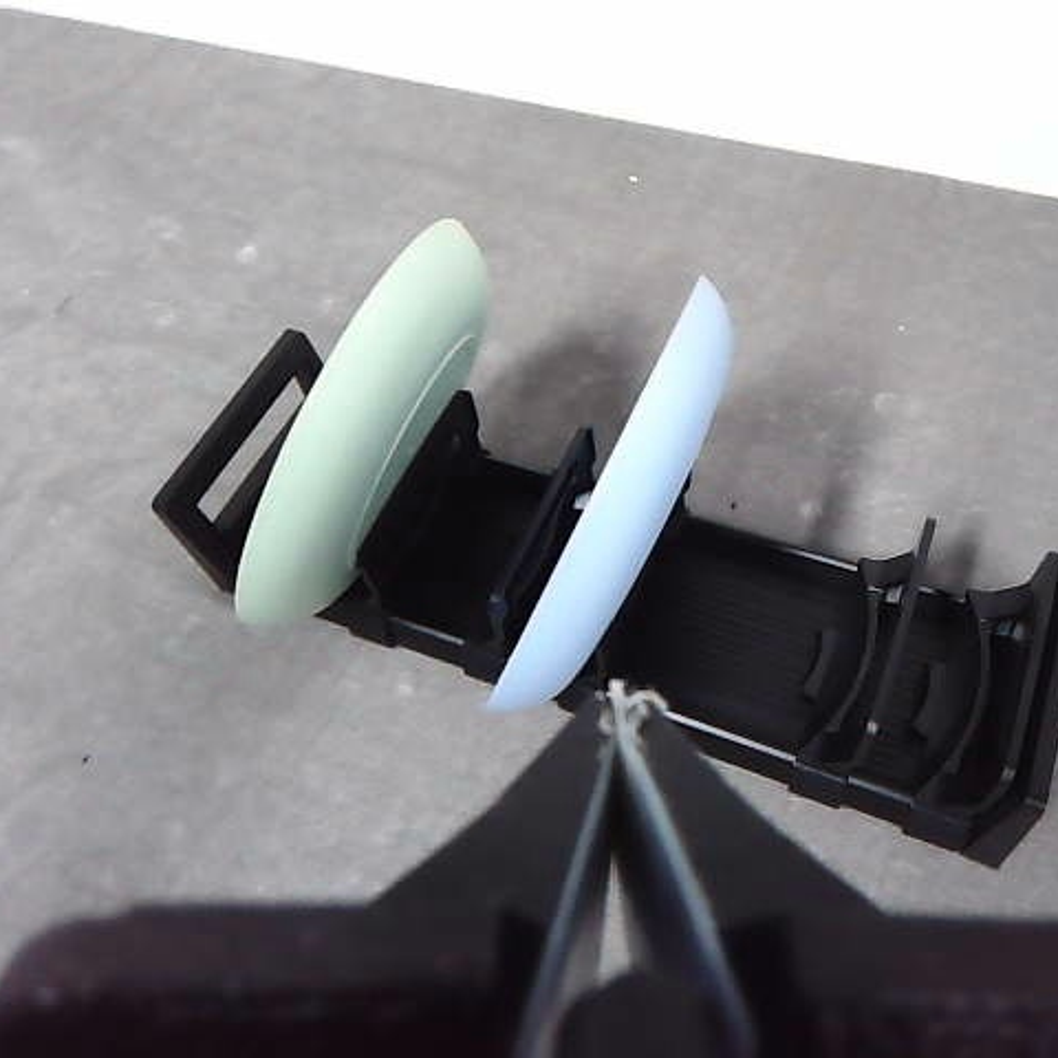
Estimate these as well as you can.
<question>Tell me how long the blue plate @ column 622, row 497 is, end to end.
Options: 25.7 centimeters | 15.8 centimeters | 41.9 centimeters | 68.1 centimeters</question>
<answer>15.8 centimeters</answer>
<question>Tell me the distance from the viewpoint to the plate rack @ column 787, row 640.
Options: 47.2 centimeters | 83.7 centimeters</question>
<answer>47.2 centimeters</answer>
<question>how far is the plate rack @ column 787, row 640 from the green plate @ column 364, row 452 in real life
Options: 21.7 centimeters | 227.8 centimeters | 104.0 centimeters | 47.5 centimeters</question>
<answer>21.7 centimeters</answer>
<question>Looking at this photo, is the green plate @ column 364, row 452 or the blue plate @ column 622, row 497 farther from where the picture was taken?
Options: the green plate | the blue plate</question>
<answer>the green plate</answer>
